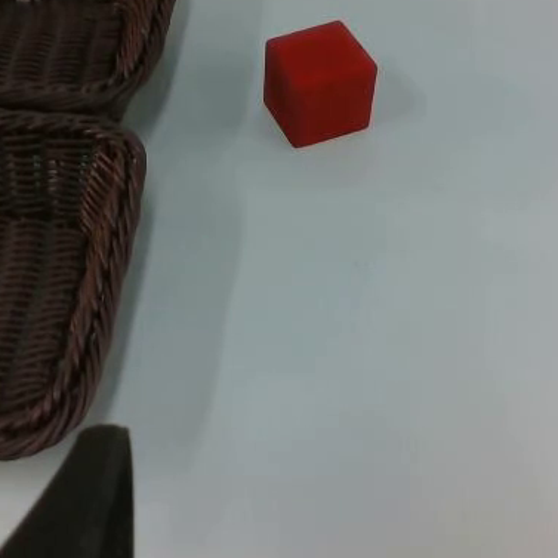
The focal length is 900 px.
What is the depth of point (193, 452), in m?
0.416
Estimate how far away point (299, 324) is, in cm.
45.8
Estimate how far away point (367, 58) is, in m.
0.517
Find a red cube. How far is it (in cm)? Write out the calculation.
Pixel: (318, 70)
Endpoints: (265, 98), (376, 68)
Size in the image = √((376 − 265)² + (98 − 68)²) = 115 px
Real size ≈ 7.1 cm
Depth = focal length × real size ÷ size in the image = 900 × 7.1 ÷ 115 = 55.6 cm
